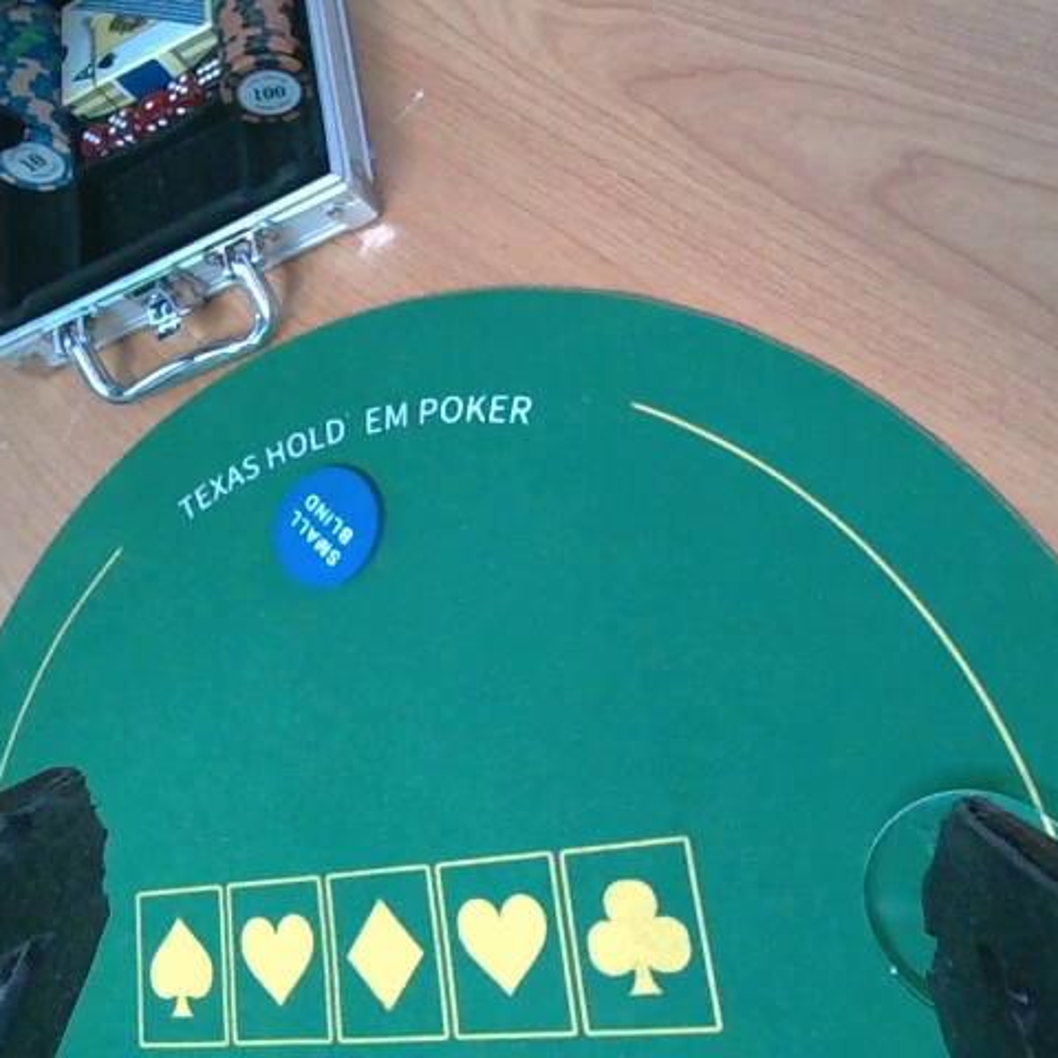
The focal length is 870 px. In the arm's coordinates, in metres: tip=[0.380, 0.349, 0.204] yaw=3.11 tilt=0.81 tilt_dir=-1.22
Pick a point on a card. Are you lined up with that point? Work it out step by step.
Card: pixel (635, 913)
Where the gripper would land, going straight down: (752, 773)
Offset right in the image ≈ -0.039 m
Offset up in the image ≈ -0.042 m
Image right, in the arm's axes = (cos(yaw), sin(yaw)) = (cos(3.11), sin(3.11)) = (-1.000, 0.032)
Image up, in the arm's axes = (-sin(yaw), cos(yaw)) = (-0.032, -1.000)
Move = offset right * image right + offset up * image up = -0.039 * (-1.000, 0.032) + (-0.042) * (-0.032, -1.000) = (0.040, 0.041) m
Goal = tip + move = (0.380, 0.349) + (0.040, 0.041) = (0.420, 0.390) m
Distance to move = sqrt(0.040^2 + 0.041^2) = 0.057 m
Lined up (within 0.02 m)? 0.057 >= 0.02, so no
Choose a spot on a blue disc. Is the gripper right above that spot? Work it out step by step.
Blue disc: pixel (327, 516)
Where the gripper would land, going straight down: (752, 773)
Offset right in the image ≈ -0.154 m
Offset up in the image ≈ 0.096 m
Image right, in the arm's axes = (cos(yaw), sin(yaw)) = (cos(3.11), sin(3.11)) = (-1.000, 0.032)
Image up, in the arm's axes = (-sin(yaw), cos(yaw)) = (-0.032, -1.000)
Move = offset right * image right + offset up * image up = -0.154 * (-1.000, 0.032) + 0.096 * (-0.032, -1.000) = (0.151, -0.101) m
Goal = tip + move = (0.380, 0.349) + (0.151, -0.101) = (0.531, 0.248) m
Distance to move = sqrt(0.151^2 + (-0.101)^2) = 0.182 m
Lined up (within 0.02 m)? 0.182 >= 0.02, so no
